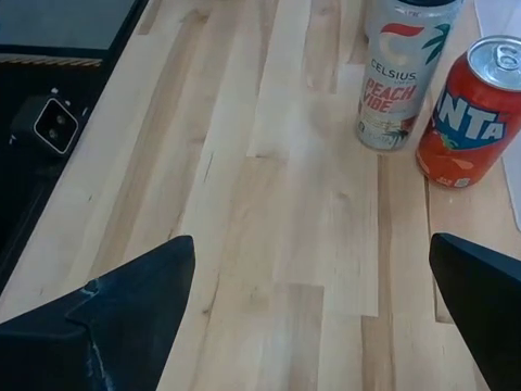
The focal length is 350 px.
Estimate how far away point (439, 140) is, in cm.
28.7
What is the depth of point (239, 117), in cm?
38.2
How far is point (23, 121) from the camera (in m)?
0.325
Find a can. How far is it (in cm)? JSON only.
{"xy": [496, 87], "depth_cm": 22.5}
